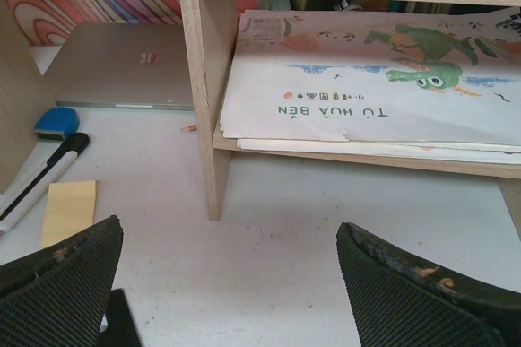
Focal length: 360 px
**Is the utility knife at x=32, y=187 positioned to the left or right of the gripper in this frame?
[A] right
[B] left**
[B]

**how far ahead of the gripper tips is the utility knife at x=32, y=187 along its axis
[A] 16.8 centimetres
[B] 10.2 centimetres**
[A]

